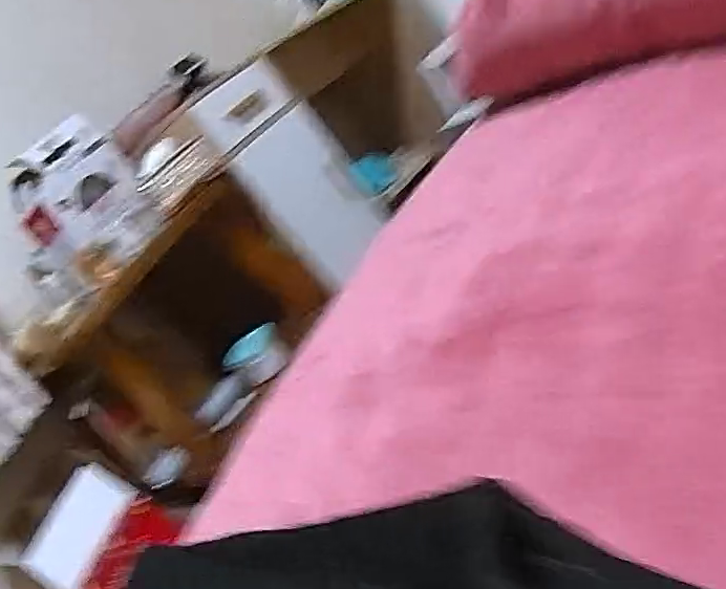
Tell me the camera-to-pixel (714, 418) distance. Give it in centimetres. around 20.2 centimetres
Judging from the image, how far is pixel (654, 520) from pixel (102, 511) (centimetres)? around 116.2 centimetres
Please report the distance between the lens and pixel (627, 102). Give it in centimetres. around 50.2 centimetres
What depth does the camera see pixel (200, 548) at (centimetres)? around 34.7 centimetres
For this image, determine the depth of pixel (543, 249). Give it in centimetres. around 37.6 centimetres
